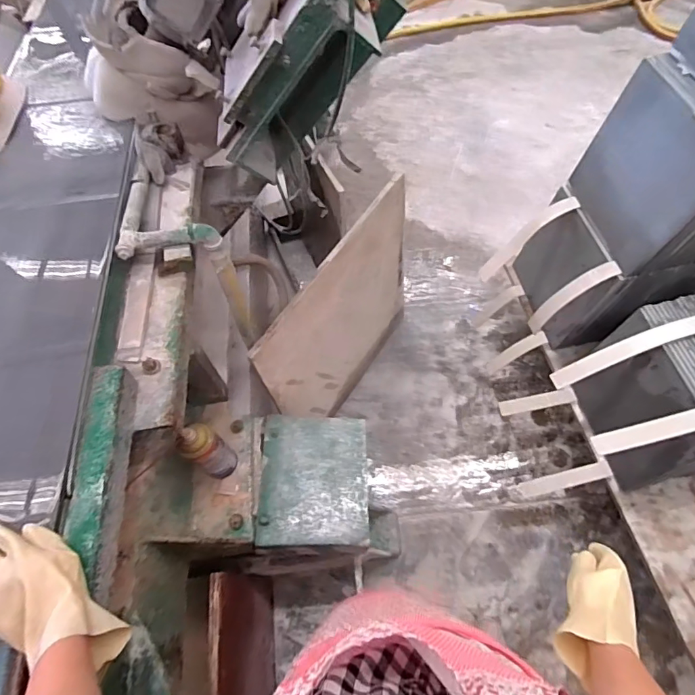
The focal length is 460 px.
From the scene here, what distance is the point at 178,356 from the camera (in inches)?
30.32

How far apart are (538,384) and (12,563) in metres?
1.43

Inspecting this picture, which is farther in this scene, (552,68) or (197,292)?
(552,68)

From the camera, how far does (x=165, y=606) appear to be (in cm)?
79.4

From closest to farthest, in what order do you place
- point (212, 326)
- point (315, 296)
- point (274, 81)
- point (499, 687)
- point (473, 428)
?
point (499, 687), point (274, 81), point (315, 296), point (212, 326), point (473, 428)

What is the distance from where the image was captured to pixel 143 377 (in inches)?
29.08

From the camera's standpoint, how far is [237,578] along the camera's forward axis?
98.3 cm

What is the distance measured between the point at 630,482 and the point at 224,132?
1.21m

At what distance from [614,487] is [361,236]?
0.92 m

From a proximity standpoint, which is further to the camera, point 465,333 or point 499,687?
point 465,333

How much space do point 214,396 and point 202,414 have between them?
116 mm

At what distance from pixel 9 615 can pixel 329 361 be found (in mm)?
800

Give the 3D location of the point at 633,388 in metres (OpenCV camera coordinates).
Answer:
(0.696, 0.098, 1.091)

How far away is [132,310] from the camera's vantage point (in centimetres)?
79.3

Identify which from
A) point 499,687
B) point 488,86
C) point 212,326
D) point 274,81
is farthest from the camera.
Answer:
point 488,86

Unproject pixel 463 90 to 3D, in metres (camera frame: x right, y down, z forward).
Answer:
(0.571, -1.253, 2.182)

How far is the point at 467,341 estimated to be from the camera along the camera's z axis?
1.60 meters

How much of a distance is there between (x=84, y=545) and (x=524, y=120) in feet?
7.57

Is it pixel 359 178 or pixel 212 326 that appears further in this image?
pixel 359 178

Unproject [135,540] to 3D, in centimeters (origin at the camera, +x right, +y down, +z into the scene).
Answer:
(-32.2, 29.4, 73.0)

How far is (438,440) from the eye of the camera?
1.44 m

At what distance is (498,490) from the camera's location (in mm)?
1394

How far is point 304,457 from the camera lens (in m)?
1.02
